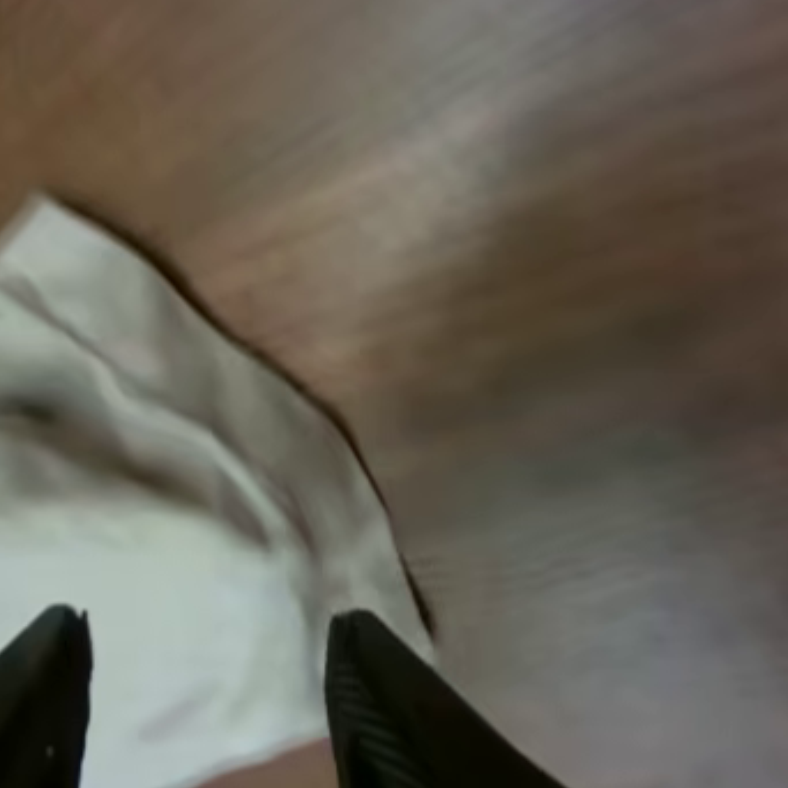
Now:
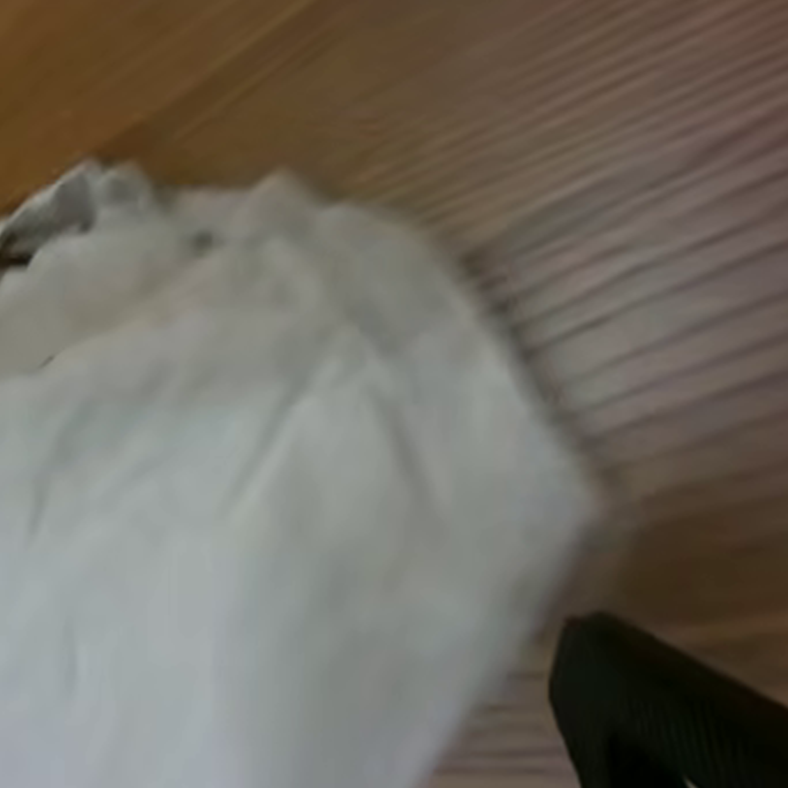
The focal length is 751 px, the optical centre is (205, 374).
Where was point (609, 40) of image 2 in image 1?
out of view
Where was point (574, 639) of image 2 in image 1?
on the gripper
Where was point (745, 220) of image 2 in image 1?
out of view
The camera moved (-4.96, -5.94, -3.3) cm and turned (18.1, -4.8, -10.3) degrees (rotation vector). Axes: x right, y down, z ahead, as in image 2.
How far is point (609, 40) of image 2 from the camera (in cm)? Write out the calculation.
Match in image 1: out of view, so can't triangulate
Estimated depth ≈ 21.4 cm
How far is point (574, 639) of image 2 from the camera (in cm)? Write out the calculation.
Match in image 1: it moves with the camera, so can't triangulate
Estimated depth ≈ 9.1 cm
